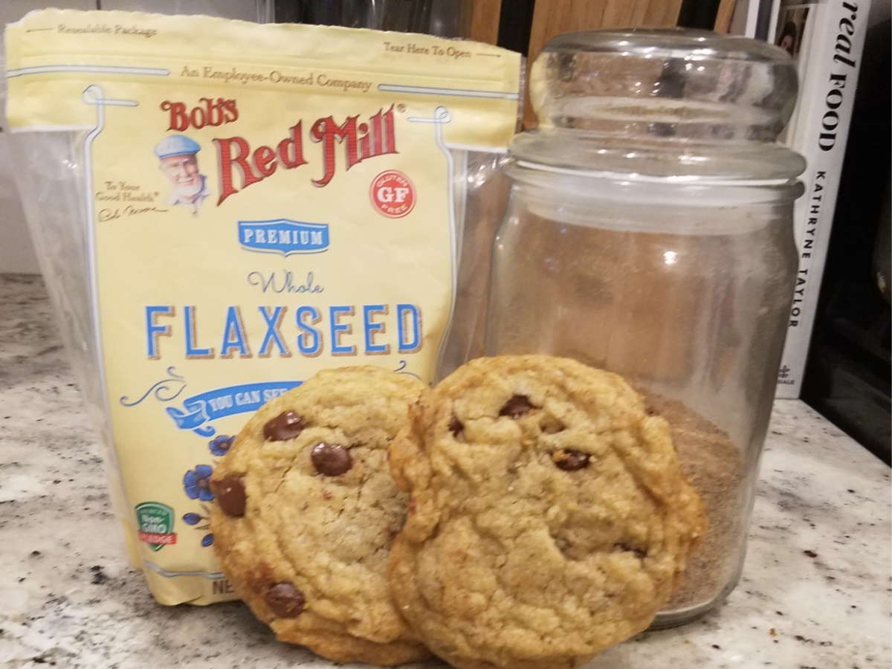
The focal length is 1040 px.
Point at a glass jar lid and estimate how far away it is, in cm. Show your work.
Pixel: (661, 106)
Edges: (530, 98), (792, 108)
Span in pixels = √((792 - 530)² + (108 - 98)²) = 262 px
Physical span ≈ 9.1 cm
Distance = focal length × physical span / span in pixels = 1040 × 9.1 / 262 = 36.1 cm
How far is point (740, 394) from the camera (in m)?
0.382
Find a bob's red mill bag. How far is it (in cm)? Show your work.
Pixel: (241, 228)
Edges: (112, 491), (357, 32)
Span in pixels = √((357 - 112)² + (491 - 32)²) = 520 px
Physical span ≈ 19.2 cm
Distance = focal length × physical span / span in pixels = 1040 × 19.2 / 520 = 38.4 cm
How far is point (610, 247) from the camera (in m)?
0.369
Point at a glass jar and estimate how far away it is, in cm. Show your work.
Pixel: (659, 248)
Edges: (628, 34), (713, 605)
Span in pixels = √((713 - 628)² + (605 - 34)²) = 577 px
Physical span ≈ 20.5 cm
Distance = focal length × physical span / span in pixels = 1040 × 20.5 / 577 = 36.9 cm
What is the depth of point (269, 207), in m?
0.388
